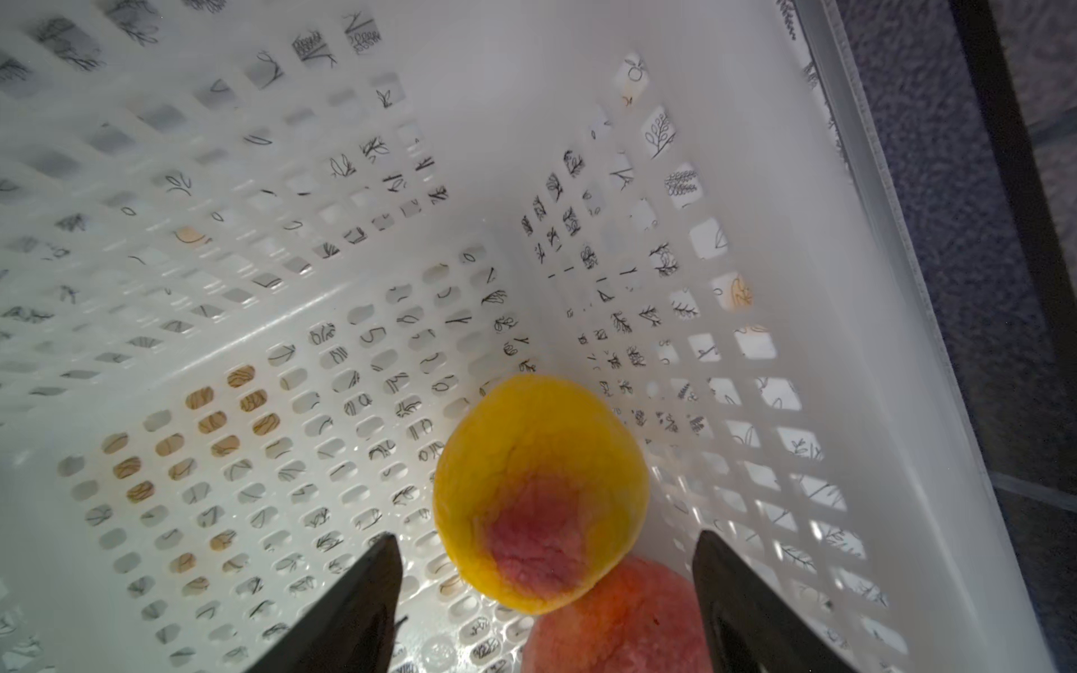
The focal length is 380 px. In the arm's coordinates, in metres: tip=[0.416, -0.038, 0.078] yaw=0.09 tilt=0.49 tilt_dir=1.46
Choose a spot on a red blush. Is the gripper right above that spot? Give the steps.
Red blush: pixel (539, 489)
Going straight down, the gripper lands at: (545, 552)
Offset right in the image ≈ -0.002 m
Offset up in the image ≈ 0.015 m
Image right, in the arm's axes = (cos(yaw), sin(yaw)) = (cos(0.09), sin(0.09)) = (0.996, 0.090)
Image up, in the arm's axes = (-sin(yaw), cos(yaw)) = (-0.090, 0.996)
Move = offset right × image right + offset up × image up = -0.002 × (0.996, 0.090) + 0.015 × (-0.090, 0.996) = (-0.003, 0.015) m
New position = tip + move = (0.416, -0.038) + (-0.003, 0.015) = (0.413, -0.023) m
Length of the move = √((-0.003)² + 0.015²) = 0.015 m
Lined up (within 0.02 m)? 0.015 < 0.02, so yes
